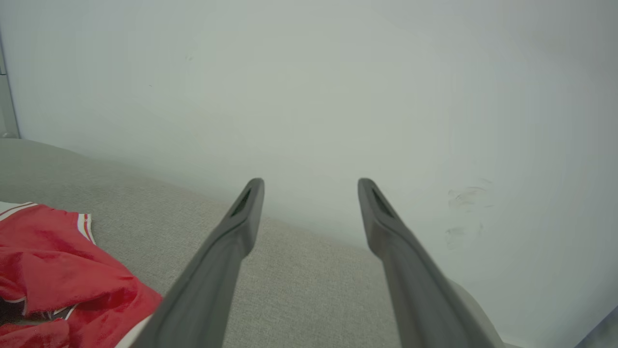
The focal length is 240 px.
<question>From the camera's point of view, is the pale wall at (338, 96) more than 20 cm away? Yes or no?</question>
<answer>Yes.</answer>
<question>Find the depth of point (535, 274). (Unit: cm)</question>
<answer>57.8 cm.</answer>
